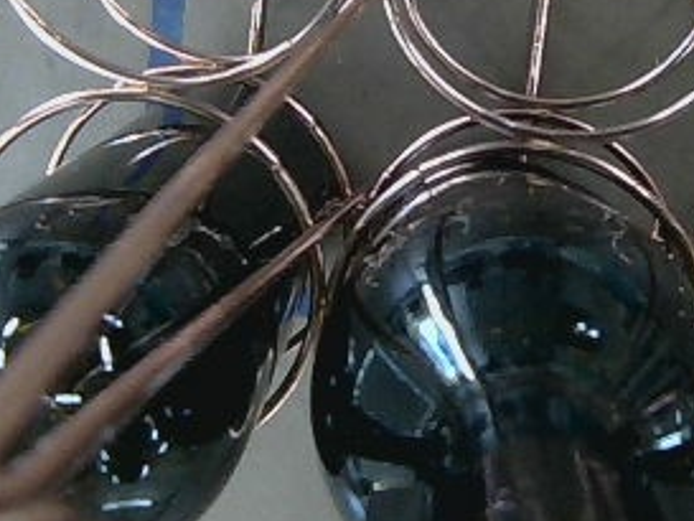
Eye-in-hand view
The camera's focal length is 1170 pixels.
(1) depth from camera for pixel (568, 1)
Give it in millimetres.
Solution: 350
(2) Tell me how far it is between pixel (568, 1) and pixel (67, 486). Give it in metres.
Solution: 0.217
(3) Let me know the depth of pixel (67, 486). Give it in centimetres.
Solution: 20.6
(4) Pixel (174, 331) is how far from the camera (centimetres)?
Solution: 21.8
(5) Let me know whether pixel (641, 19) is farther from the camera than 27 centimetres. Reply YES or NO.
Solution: YES.
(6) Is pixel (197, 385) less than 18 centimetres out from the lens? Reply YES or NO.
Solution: NO.
